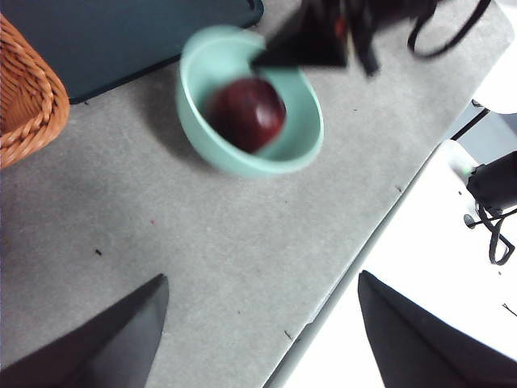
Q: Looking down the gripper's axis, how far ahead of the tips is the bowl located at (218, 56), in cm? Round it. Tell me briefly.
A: To be level with the bowl located at (218, 56), the gripper must still advance 22 cm.
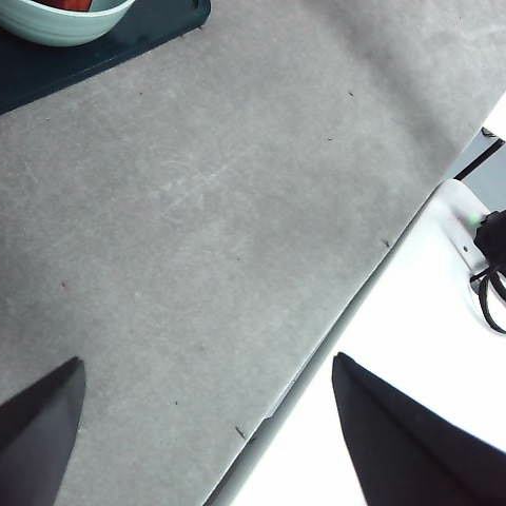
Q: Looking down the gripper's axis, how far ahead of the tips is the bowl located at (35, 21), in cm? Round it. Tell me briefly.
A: To be level with the bowl located at (35, 21), the gripper must still advance 21 cm.
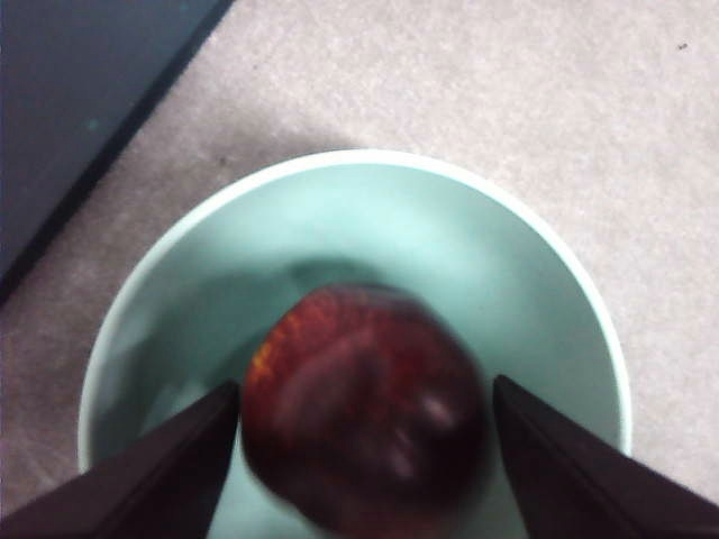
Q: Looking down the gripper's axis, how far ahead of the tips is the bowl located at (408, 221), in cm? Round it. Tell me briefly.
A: To be level with the bowl located at (408, 221), the gripper must still advance 4 cm.
